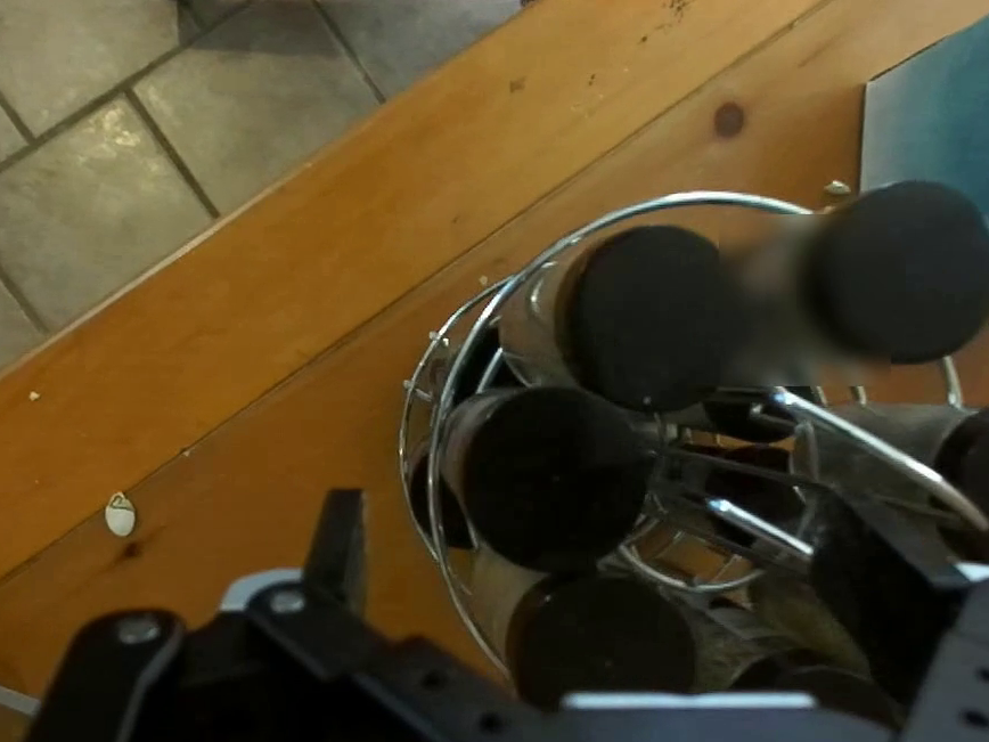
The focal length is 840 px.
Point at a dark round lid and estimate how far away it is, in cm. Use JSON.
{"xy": [905, 252], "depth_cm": 20.1}
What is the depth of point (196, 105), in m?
1.244
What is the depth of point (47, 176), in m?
1.227
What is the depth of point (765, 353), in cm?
22.4
